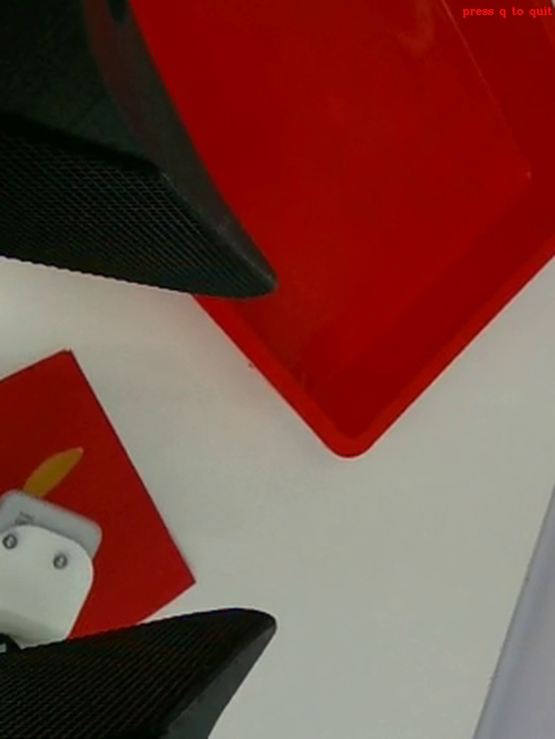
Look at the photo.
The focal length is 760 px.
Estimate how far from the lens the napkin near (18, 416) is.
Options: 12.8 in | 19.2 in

19.2 in

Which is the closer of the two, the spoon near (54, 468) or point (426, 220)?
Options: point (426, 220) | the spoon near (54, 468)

the spoon near (54, 468)

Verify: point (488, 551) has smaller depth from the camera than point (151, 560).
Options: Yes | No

No

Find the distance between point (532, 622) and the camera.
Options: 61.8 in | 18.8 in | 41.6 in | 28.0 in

28.0 in

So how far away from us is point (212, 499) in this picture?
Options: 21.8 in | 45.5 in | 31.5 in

21.8 in

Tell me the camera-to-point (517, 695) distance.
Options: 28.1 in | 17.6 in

28.1 in

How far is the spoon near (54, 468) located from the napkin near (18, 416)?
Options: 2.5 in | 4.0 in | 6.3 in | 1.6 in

1.6 in

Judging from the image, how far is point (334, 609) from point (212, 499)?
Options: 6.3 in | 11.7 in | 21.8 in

6.3 in

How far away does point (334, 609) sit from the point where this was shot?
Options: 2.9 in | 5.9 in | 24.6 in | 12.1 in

24.6 in

